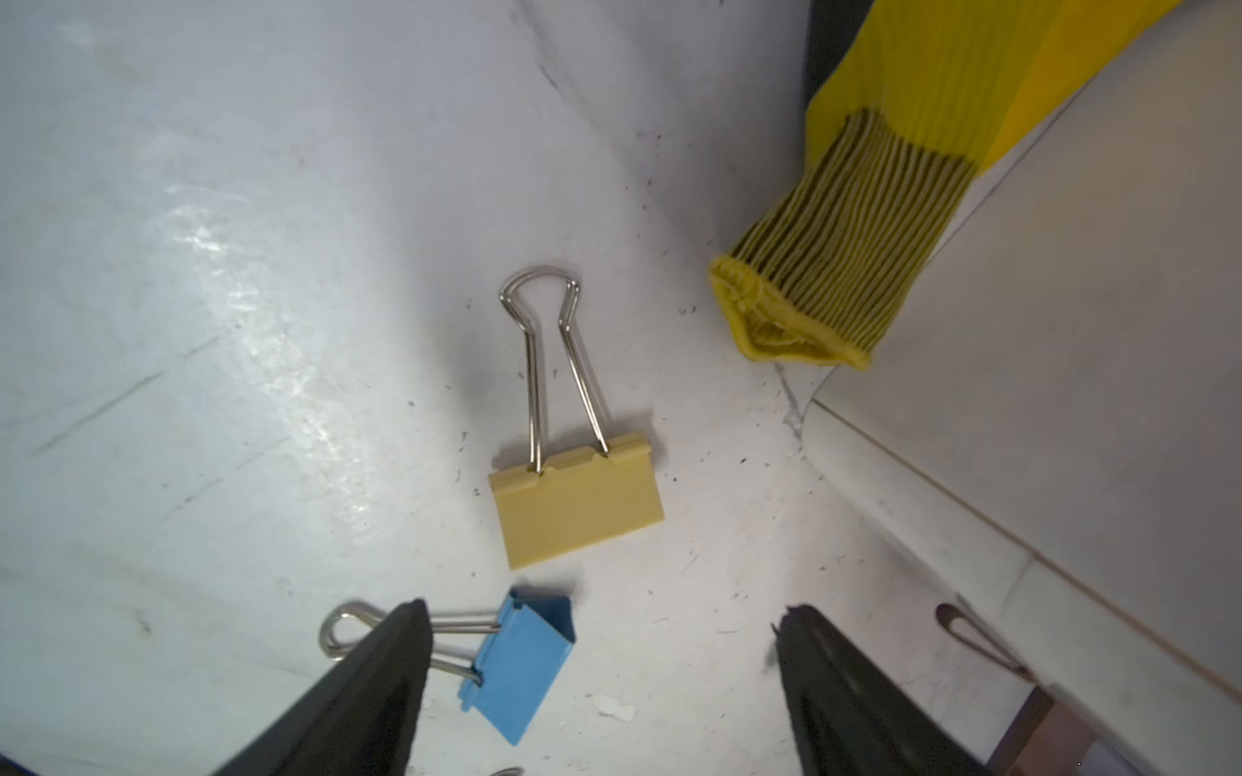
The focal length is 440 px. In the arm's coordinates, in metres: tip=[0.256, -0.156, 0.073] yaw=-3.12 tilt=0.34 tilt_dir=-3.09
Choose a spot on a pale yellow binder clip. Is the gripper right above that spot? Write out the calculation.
Pale yellow binder clip: pixel (584, 496)
Spot straight below the gripper: (559, 482)
Error right in the picture ~ 0.007 m
Error up in the picture ~ -0.006 m
Picture right, in the arm's axes = (cos(yaw), sin(yaw)) = (cos(-3.12), sin(-3.12)) = (-1.000, -0.022)
Picture up, in the arm's axes = (-sin(yaw), cos(yaw)) = (0.022, -1.000)
Move = error right * picture right + error up * picture up = 0.007 * (-1.000, -0.022) + (-0.006) * (0.022, -1.000) = (-0.007, 0.006) m
New position = tip + move = (0.256, -0.156) + (-0.007, 0.006) = (0.249, -0.150) m
Length of the move = sqrt((-0.007)**2 + 0.006**2) = 0.009 m
Lined up (within 0.02 m)? 0.009 < 0.02, so yes
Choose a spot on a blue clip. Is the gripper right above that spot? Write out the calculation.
Blue clip: pixel (519, 661)
Spot straight below the gripper: (559, 482)
Error right in the picture ~ -0.021 m
Error up in the picture ~ -0.070 m
Picture right, in the arm's axes = (cos(yaw), sin(yaw)) = (cos(-3.12), sin(-3.12)) = (-1.000, -0.022)
Picture up, in the arm's axes = (-sin(yaw), cos(yaw)) = (0.022, -1.000)
Move = error right * picture right + error up * picture up = -0.021 * (-1.000, -0.022) + (-0.070) * (0.022, -1.000) = (0.019, 0.070) m
New position = tip + move = (0.256, -0.156) + (0.019, 0.070) = (0.275, -0.086) m
Length of the move = sqrt(0.019**2 + 0.070**2) = 0.073 m
Lined up (within 0.02 m)? 0.073 >= 0.02, so no
